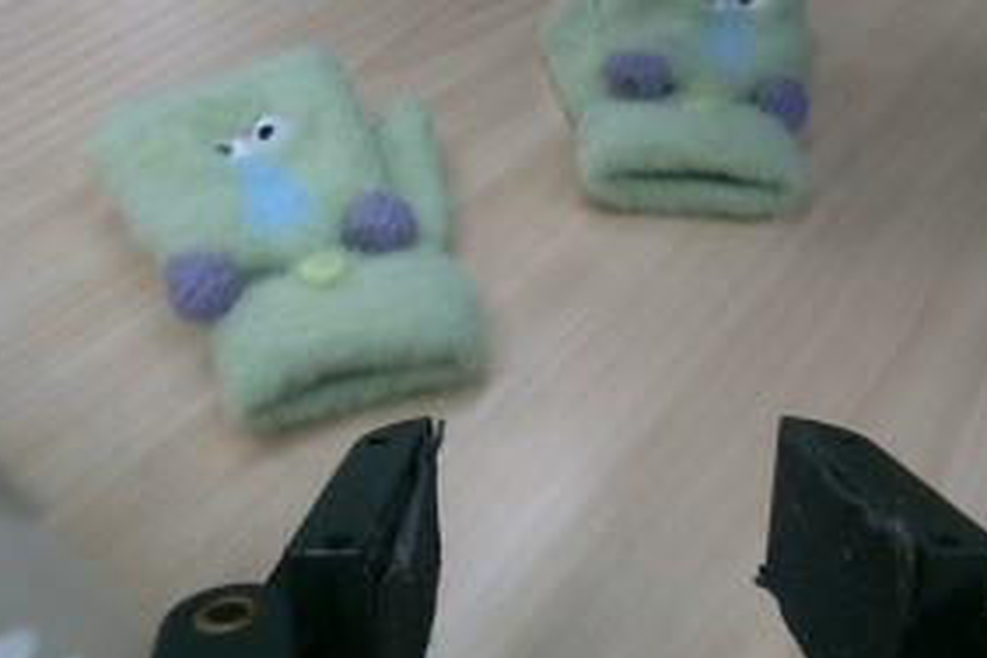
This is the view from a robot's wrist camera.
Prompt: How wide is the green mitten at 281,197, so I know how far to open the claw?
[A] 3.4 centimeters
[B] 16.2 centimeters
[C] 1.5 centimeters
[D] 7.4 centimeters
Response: [D]

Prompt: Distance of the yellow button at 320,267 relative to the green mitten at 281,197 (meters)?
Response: 0.022 meters

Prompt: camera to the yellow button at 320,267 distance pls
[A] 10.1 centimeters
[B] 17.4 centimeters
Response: [B]

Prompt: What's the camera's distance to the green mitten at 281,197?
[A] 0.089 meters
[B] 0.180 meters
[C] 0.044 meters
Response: [B]

